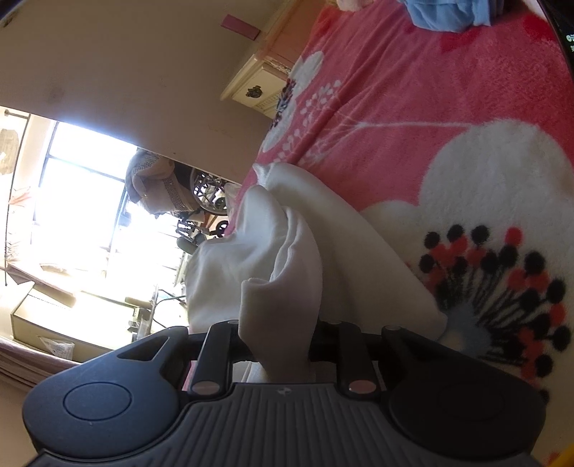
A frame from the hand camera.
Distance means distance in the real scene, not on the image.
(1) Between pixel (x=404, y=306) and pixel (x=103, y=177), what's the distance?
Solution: 129.6 inches
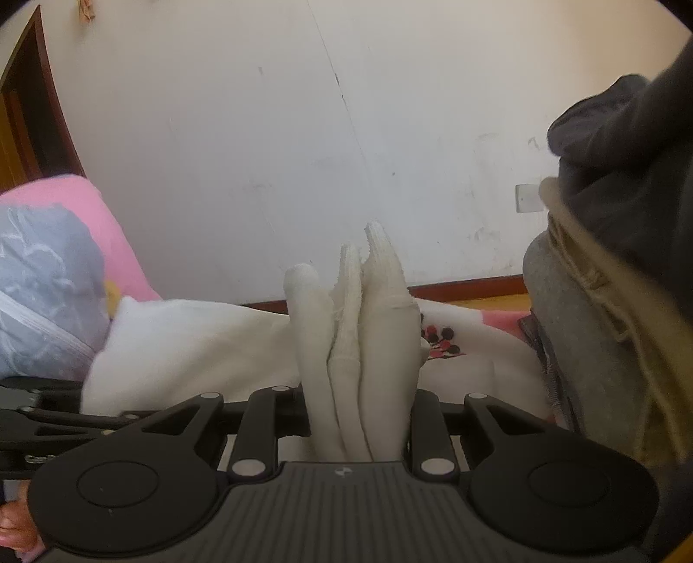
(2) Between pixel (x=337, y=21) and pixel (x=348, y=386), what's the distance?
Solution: 35.4 inches
